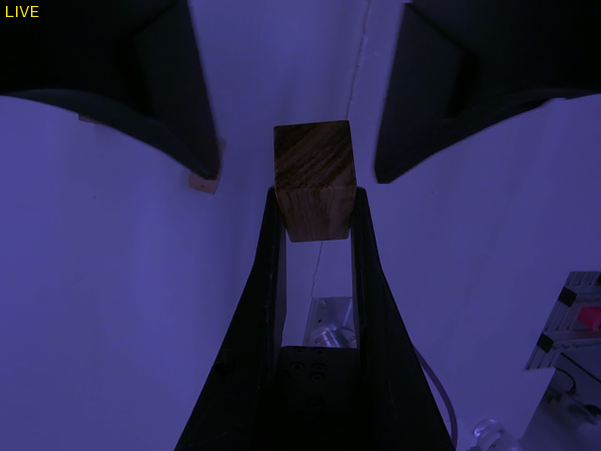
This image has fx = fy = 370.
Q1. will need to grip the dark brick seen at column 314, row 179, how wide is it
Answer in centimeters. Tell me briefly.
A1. Approximately 2.9 centimeters.

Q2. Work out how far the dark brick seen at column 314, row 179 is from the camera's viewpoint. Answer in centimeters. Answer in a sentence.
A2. It's roughly 13.5 centimeters from the lens.

